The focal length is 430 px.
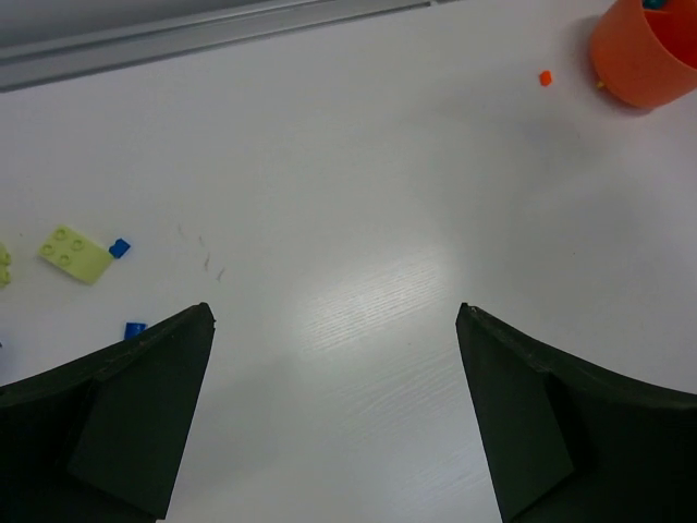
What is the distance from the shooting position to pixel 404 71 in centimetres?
49.7

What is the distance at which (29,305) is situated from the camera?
0.362 metres

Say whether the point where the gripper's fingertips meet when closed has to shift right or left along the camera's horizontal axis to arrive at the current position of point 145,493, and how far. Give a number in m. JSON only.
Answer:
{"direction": "left", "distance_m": 0.043}

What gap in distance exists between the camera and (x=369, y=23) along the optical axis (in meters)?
0.500

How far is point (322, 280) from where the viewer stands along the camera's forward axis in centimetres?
42.3

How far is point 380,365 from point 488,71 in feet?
1.249

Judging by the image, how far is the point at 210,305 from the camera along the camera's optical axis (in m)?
0.395

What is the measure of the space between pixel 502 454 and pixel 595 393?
47 mm

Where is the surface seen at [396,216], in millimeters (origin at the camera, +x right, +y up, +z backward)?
(47, 49, -456)

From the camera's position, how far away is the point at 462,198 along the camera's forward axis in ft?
1.570

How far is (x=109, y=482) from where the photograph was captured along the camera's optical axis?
0.087m

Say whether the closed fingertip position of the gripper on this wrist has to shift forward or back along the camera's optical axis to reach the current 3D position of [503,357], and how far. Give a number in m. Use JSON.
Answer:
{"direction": "back", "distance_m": 0.045}

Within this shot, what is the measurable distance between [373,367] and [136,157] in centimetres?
30.5

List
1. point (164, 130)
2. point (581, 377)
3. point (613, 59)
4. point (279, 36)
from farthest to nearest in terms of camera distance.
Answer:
1. point (613, 59)
2. point (279, 36)
3. point (164, 130)
4. point (581, 377)

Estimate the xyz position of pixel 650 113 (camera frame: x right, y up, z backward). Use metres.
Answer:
(0.404, 0.201, -0.573)

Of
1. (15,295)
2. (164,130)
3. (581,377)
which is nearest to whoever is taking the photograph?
(581,377)

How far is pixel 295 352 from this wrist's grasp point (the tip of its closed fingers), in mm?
267

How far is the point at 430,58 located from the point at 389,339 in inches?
13.28

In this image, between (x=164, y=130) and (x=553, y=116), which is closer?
(x=164, y=130)

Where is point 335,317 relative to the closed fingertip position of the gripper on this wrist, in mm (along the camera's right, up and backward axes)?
(-10, -36, -269)

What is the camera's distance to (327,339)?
412mm

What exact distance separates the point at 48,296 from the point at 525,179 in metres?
0.505

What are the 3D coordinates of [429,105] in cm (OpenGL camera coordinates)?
(8.9, 18.2, -49.5)

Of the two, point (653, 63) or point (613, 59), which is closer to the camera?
point (653, 63)

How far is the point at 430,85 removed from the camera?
50.1 centimetres

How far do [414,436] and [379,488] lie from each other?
57 millimetres

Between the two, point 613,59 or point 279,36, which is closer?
point 279,36
